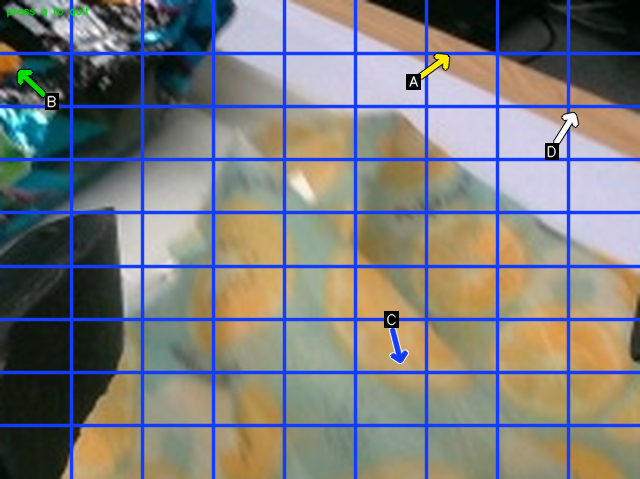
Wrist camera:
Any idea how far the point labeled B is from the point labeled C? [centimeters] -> 24.7
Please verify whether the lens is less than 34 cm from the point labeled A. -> no
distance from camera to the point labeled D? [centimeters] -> 46.7
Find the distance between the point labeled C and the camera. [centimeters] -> 17.8
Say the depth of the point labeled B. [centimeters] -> 32.1
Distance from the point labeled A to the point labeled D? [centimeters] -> 11.1
